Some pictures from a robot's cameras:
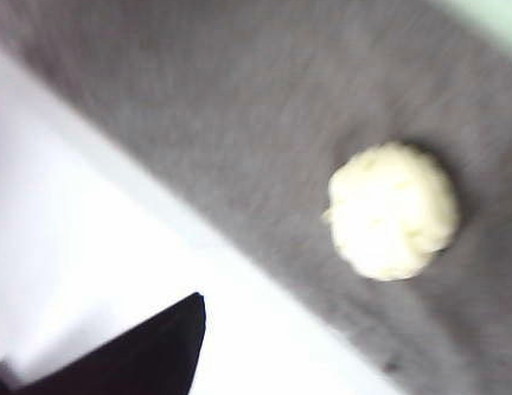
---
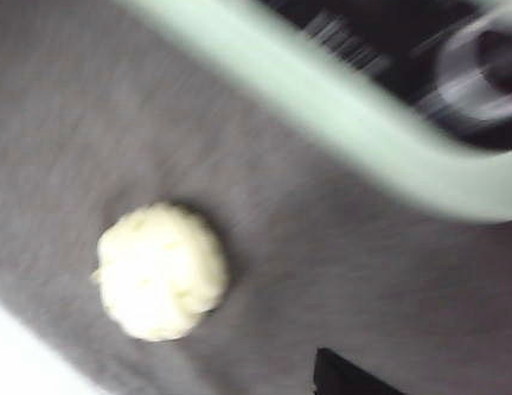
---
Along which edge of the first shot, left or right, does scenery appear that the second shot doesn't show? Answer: left
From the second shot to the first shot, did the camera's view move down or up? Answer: down
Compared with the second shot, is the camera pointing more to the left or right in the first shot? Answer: left
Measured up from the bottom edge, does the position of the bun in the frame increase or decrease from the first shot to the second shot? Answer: decrease
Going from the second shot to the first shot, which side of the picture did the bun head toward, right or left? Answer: right
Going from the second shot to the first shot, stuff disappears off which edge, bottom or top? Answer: top
